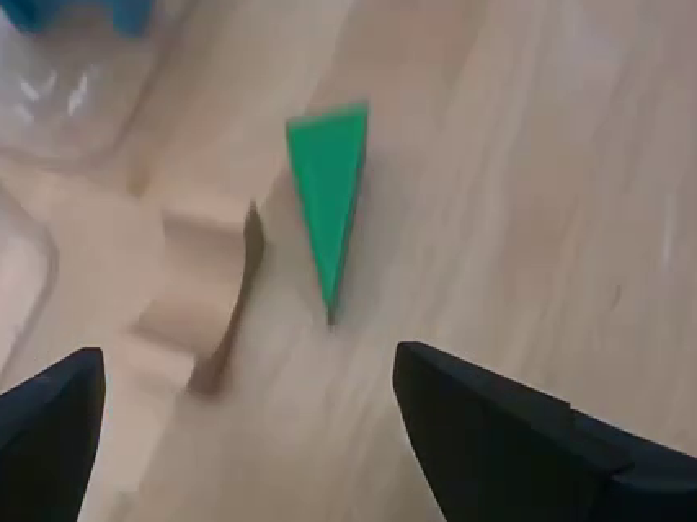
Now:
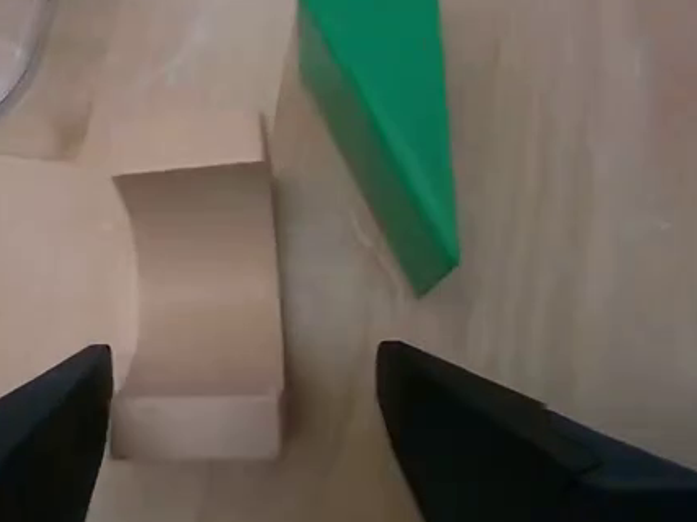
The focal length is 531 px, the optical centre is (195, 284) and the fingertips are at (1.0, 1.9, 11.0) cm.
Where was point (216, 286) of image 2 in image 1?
[199, 294]
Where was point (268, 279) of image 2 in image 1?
[232, 296]
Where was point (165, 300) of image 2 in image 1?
[170, 296]
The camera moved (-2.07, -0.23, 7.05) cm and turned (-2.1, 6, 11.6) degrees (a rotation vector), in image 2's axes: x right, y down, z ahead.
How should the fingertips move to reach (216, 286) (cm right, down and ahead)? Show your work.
Match in image 1: (199, 294)
Lens distortion: small
Corrected for the turn = (199, 294) rotated by (2.1, -6, -11.6) degrees = (144, 279)
Parallax in x = 144 − 216 = -72 px
Pixels from centre = 144 − 195 = -51 px
Depth = (focal length × move right − pixels from centre × move ahead) / parallax = (531 × (-2.07) − (-51) × 7.05) / (-72) = (-1099.17 − (-359.55)) / (-72) = -739.62 / (-72) = 10.3 cm
Right of the camera = (x − centre x) × depth / focal length = (216 − 195) × 10.3 / 531 = 0.4 cm
Down from the camera = (y − centre y) × depth / focal length = (286 − 284) × 10.3 / 531 = 0.0 cm
From the fingertips = (right, down, depth) − fingertips = (0.4, 0.0, 10.3) − (1.0, 1.9, 11.0) = (-0.6, -1.9, -0.7) cm
Between the fingers? no
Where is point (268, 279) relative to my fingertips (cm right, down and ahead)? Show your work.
Match in image 1: (232, 296)
Lens distortion: small
Corrected for the turn = (232, 296) rotated by (2.1, -6, -11.6) degrees = (176, 275)
Parallax in x = 176 − 268 = -92 px
Pixels from centre = 176 − 195 = -19 px
Depth = (focal length × move right − pixels from centre × move ahead) / parallax = (531 × (-2.07) − (-19) × 7.05) / (-92) = (-1099.17 − (-133.95)) / (-92) = -965.22 / (-92) = 10.5 cm
Right of the camera = (x − centre x) × depth / focal length = (268 − 195) × 10.5 / 531 = 1.4 cm
Down from the camera = (y − centre y) × depth / focal length = (279 − 284) × 10.5 / 531 = -0.1 cm
From the fingertips = (right, down, depth) − fingertips = (1.4, -0.1, 10.5) − (1.0, 1.9, 11.0) = (0.4, -2.0, -0.5) cm
Between the fingers? no
